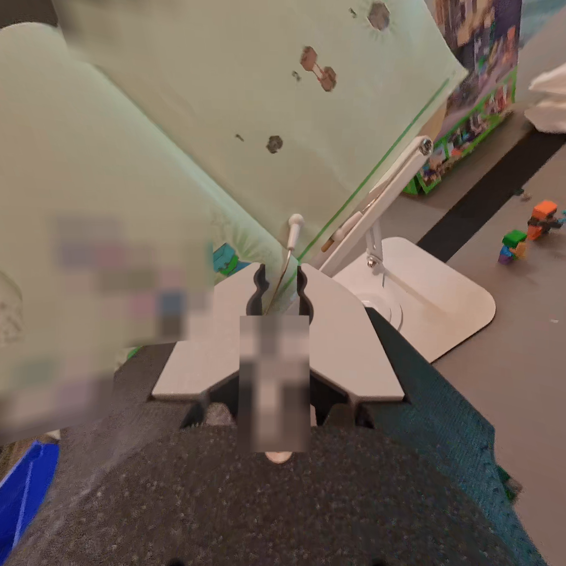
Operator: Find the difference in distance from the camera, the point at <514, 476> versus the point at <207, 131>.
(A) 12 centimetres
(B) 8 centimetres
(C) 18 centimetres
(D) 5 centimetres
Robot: (D) 5 centimetres
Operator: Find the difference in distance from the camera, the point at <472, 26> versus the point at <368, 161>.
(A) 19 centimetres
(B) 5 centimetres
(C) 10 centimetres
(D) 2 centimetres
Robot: (C) 10 centimetres
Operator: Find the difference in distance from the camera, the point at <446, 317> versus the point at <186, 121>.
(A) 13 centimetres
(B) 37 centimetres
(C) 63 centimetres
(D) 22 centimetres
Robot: (A) 13 centimetres
